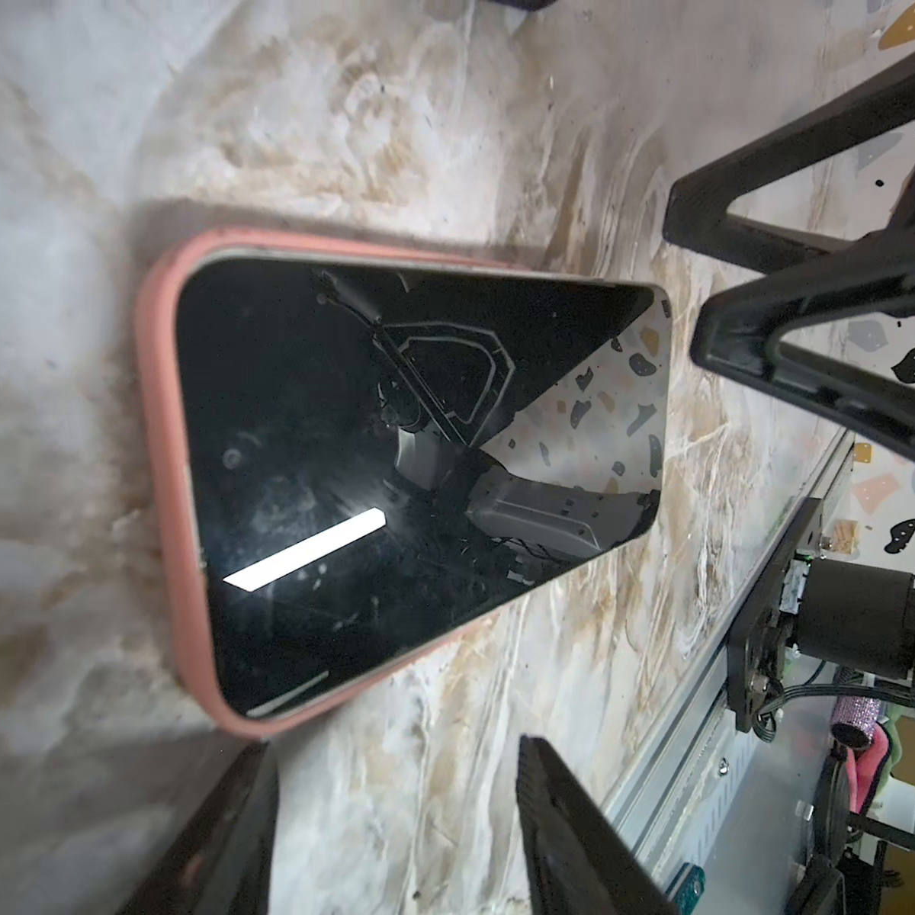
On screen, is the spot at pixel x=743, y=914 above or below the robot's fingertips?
below
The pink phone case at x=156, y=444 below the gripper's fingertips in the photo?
no
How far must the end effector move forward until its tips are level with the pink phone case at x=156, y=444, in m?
0.006 m
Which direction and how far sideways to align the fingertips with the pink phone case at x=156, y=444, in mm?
left by 33 mm
